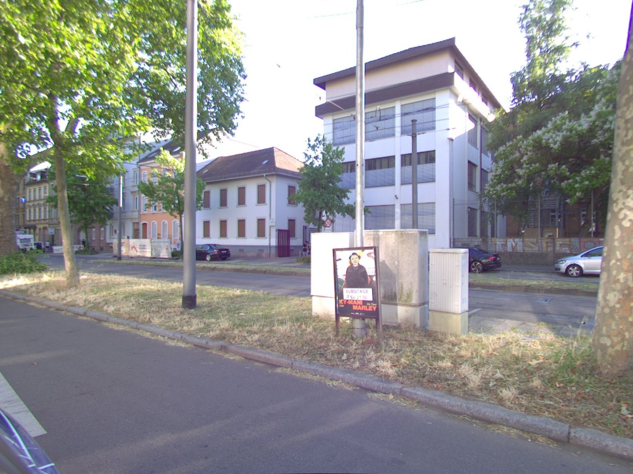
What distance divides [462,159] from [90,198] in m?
43.3

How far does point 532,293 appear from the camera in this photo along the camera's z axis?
1202cm

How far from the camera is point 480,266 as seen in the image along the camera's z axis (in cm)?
2122

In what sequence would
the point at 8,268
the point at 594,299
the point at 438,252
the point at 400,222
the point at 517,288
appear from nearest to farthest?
the point at 438,252 < the point at 594,299 < the point at 517,288 < the point at 8,268 < the point at 400,222

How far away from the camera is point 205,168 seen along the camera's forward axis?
161 ft

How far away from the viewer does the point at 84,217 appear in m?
49.3

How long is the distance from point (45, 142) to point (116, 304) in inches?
167

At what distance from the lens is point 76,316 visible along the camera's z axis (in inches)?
311

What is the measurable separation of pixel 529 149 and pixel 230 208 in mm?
28702

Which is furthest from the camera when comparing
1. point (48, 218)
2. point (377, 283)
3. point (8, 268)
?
point (48, 218)

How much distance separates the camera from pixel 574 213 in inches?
1526

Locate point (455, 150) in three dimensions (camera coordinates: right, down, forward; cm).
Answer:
(1032, -620, 2887)

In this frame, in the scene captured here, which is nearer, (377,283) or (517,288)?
(377,283)

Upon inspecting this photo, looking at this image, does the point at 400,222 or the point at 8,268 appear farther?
the point at 400,222

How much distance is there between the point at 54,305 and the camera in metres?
8.78

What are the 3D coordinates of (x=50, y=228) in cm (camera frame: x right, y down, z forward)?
(-4580, -152, 6950)

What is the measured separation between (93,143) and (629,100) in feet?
38.8

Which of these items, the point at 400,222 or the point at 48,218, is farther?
the point at 48,218

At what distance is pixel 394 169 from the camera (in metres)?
30.1

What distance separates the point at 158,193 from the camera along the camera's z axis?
130 feet

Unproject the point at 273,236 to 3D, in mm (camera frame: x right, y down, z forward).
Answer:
(-4009, -104, 37610)

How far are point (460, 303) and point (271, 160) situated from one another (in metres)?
33.6

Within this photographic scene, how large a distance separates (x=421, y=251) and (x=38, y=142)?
9017mm
